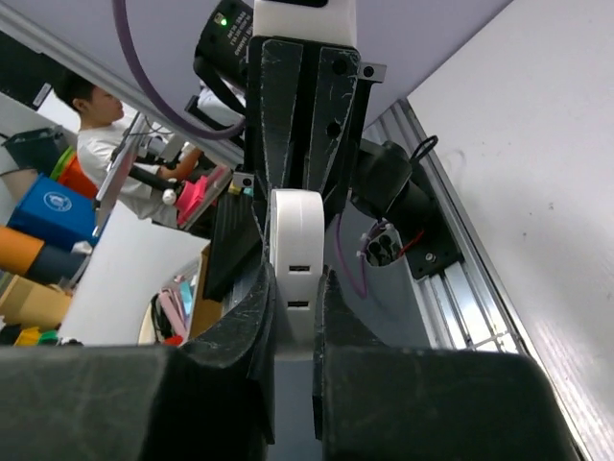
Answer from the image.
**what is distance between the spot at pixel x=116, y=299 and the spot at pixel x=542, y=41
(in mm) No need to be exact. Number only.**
1939

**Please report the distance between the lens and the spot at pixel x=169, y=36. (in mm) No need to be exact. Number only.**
608

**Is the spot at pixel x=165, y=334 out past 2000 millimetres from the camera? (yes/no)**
No.

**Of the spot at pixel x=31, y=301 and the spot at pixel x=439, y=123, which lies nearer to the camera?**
spot at pixel x=439, y=123

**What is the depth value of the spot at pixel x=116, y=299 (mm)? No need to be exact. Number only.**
1836

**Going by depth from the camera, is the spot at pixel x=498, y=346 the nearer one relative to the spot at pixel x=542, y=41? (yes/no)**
Yes.

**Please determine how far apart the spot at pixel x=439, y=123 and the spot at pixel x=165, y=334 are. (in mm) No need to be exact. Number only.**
1132

